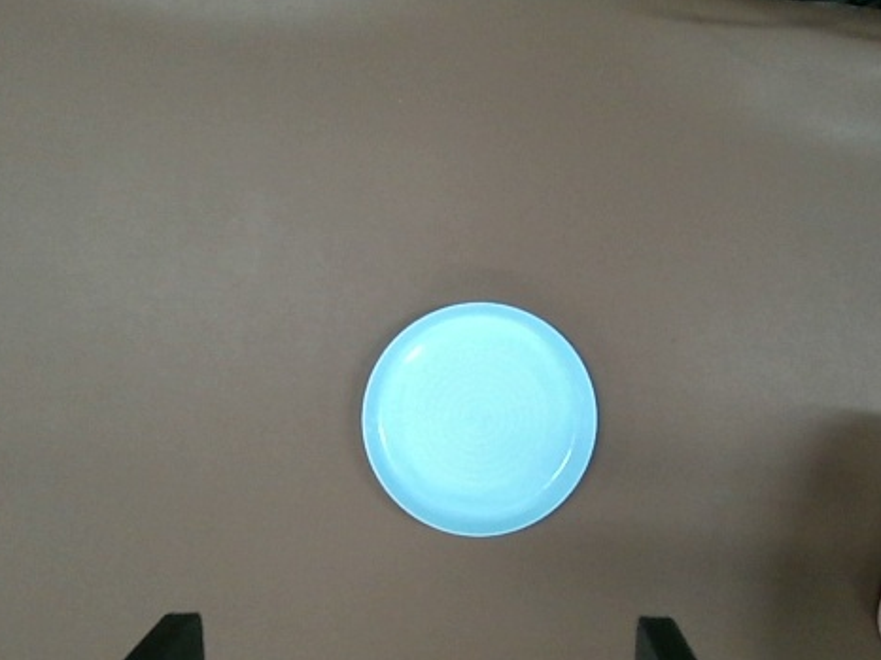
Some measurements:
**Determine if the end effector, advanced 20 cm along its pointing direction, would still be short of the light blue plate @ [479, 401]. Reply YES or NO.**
YES

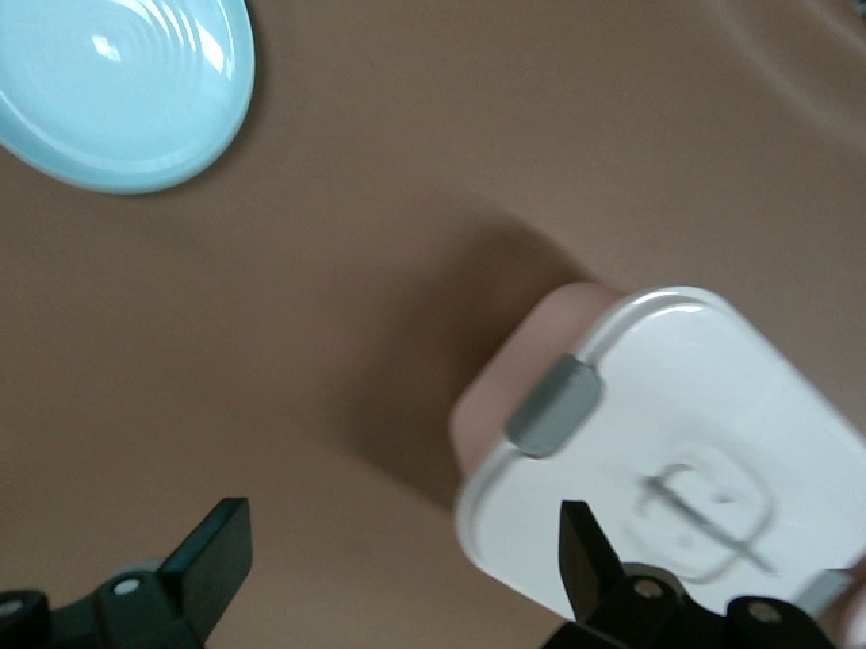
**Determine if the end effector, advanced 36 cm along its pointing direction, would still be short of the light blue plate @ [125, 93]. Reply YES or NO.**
NO

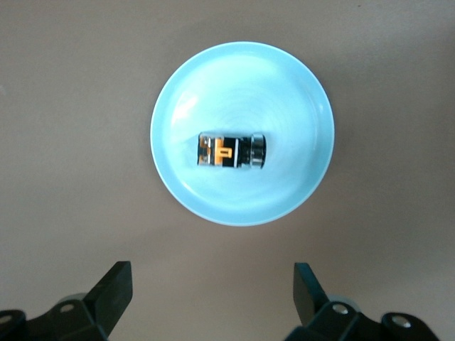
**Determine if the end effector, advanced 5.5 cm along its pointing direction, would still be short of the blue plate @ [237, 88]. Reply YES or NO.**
YES

